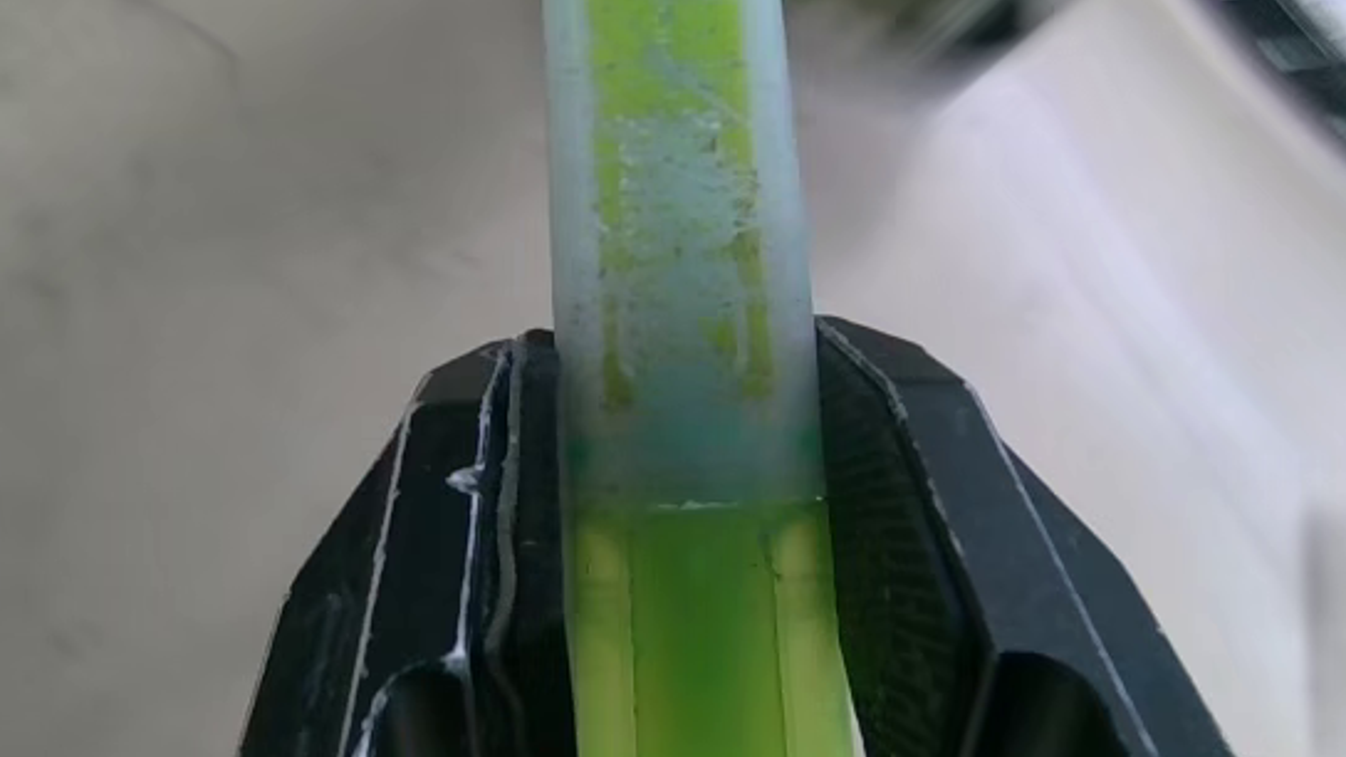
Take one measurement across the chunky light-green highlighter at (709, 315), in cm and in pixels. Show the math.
Actual size ≈ 2.3 cm
Edge pixels: (555, 323), (810, 310)
Size in the image = √((810 − 555)² + (323 − 310)²) = 255 px
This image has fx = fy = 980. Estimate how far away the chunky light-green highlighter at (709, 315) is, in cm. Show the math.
Distance = focal length × actual size ÷ size in the image = 980 × 2.3 ÷ 255 = 8.8 cm
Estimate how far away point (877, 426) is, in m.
0.075
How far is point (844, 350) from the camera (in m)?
0.084
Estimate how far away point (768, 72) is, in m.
0.094
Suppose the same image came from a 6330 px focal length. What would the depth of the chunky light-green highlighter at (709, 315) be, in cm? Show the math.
Distance = focal length × actual size ÷ size in the image = 6330 × 2.3 ÷ 255 = 57.1 cm
